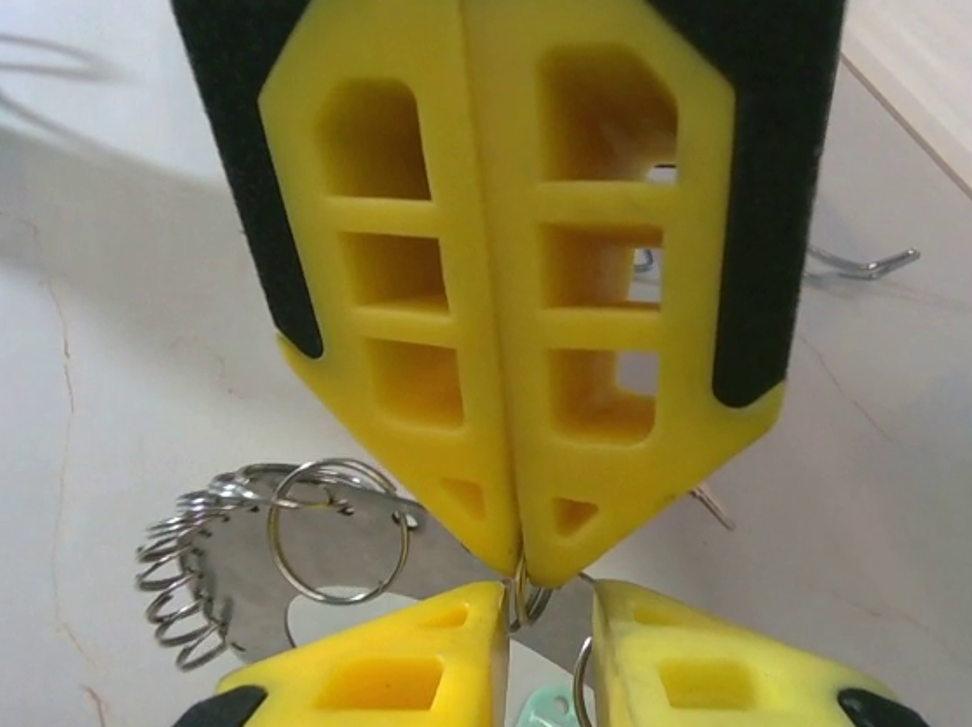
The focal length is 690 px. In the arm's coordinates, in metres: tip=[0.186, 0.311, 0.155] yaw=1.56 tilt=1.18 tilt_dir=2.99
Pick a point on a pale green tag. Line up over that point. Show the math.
Pale green tag: pixel (543, 720)
Going straight down, the gripper lands at: (552, 616)
Offset right in the picture ≈ 0.047 m
Offset up in the picture ≈ 0.021 m (as if seen from straight overhead; perspective puts the point's pixel below the landing spot)
Picture right, in the arm's axes = (cos(yaw), sin(yaw)) = (cos(1.56), sin(1.56)) = (0.011, 1.000)
Picture up, in the arm's axes = (-sin(yaw), cos(yaw)) = (-1.000, 0.011)
Move = offset right * picture right + offset up * picture up = 0.047 * (0.011, 1.000) + 0.021 * (-1.000, 0.011) = (-0.020, 0.047) m
Goal = tip + move = (0.186, 0.311) + (-0.020, 0.047) = (0.166, 0.358) m
Distance to move = sqrt((-0.020)^2 + 0.047^2) = 0.051 m
Lined up already (within 0.02 m)? 0.051 >= 0.02, so no
